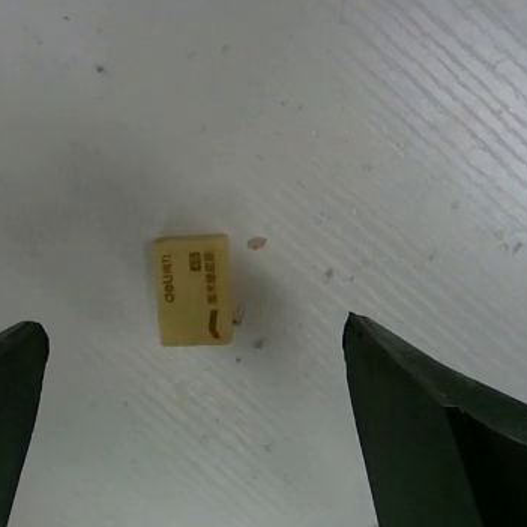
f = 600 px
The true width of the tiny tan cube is 2 centimetres.
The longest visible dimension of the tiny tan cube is 3 centimetres.
